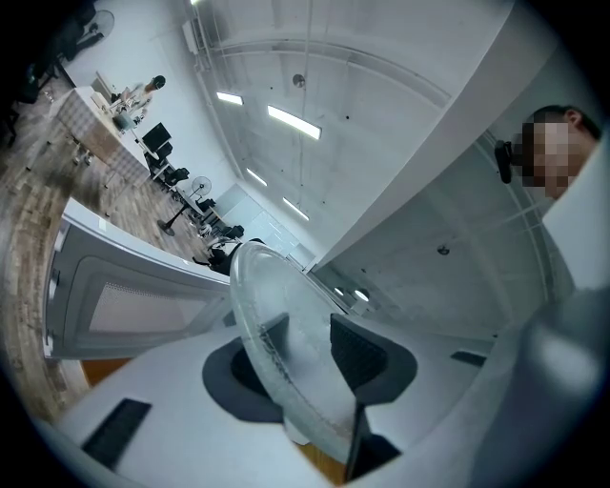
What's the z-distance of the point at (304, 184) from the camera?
12.8 feet
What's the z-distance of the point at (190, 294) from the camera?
0.7 feet
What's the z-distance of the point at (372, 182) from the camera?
8.1 feet
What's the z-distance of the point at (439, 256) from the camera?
7.2 feet
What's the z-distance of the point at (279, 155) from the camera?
11.7 feet
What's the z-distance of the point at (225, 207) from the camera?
15.6 feet
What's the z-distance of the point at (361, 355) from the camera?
0.2 feet
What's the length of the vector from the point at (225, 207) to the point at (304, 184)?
10.0 feet
